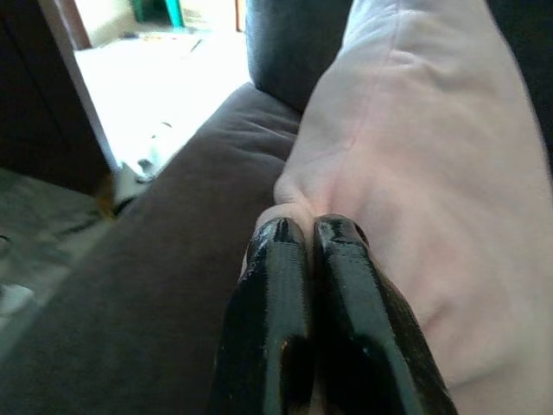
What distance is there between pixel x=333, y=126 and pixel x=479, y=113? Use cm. ~8.8cm
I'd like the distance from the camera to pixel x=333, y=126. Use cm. ~16.5cm
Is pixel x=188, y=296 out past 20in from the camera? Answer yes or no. no
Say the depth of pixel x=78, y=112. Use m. ~0.925m
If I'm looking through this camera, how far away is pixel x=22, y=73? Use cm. ~89.2cm
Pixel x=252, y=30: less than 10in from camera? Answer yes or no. no
